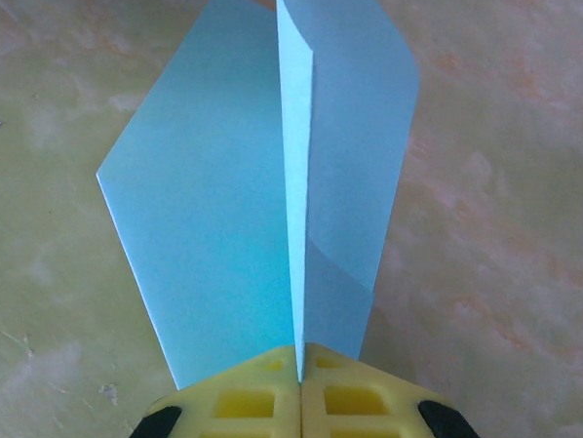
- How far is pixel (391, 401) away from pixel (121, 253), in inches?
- 3.4 inches
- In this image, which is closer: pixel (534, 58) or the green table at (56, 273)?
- the green table at (56, 273)
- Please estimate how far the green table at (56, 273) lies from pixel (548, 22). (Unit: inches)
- 11.2 inches
